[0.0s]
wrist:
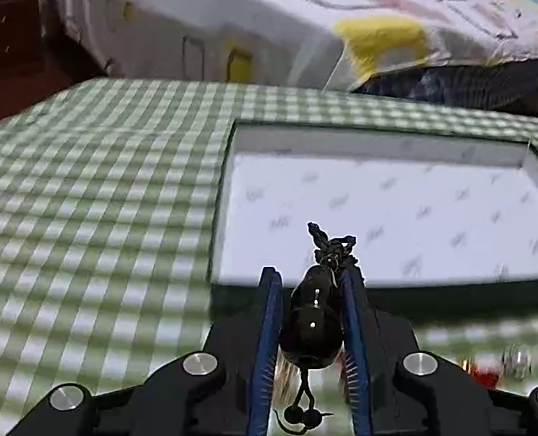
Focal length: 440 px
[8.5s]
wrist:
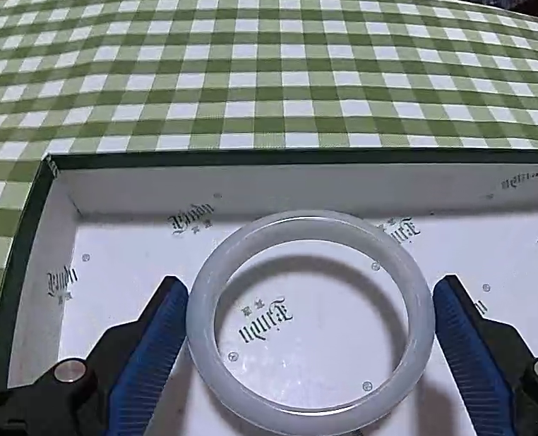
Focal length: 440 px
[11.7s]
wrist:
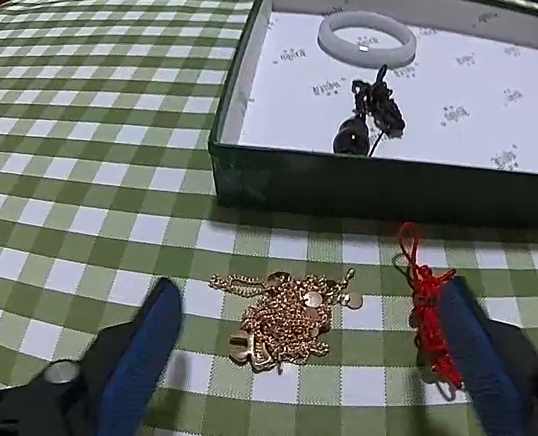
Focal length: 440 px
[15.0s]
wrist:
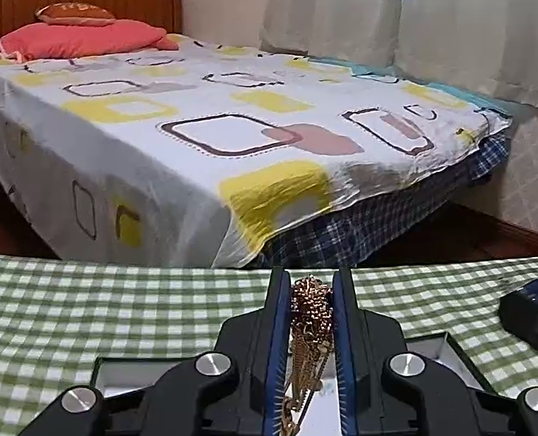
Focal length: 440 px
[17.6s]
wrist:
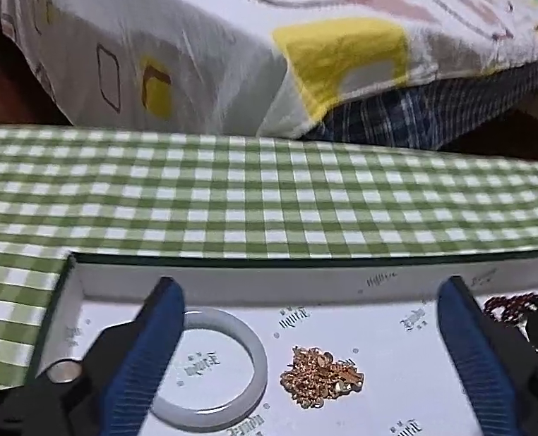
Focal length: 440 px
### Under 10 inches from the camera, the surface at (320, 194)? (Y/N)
N

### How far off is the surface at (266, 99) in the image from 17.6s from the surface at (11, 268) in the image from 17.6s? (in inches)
approximately 11.2 inches

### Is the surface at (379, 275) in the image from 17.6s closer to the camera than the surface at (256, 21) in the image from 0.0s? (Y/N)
Y

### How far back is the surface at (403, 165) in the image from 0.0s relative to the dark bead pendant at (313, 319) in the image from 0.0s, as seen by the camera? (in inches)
approximately 12.5 inches

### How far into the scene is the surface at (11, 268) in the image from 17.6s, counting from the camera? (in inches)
approximately 9.9 inches

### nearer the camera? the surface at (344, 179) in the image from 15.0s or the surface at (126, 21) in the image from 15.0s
the surface at (344, 179) in the image from 15.0s

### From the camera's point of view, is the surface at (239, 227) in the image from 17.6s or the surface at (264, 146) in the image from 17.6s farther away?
the surface at (264, 146) in the image from 17.6s

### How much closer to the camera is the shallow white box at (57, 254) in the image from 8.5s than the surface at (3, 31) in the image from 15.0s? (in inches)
66.8 inches

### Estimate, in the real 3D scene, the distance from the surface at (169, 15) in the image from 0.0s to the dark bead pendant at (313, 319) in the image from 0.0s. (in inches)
approximately 39.2 inches

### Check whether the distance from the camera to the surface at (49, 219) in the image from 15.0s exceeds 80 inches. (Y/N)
N

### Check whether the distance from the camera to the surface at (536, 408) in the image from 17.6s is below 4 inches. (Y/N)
Y

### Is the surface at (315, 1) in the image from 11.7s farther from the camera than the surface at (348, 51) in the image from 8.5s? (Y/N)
Y

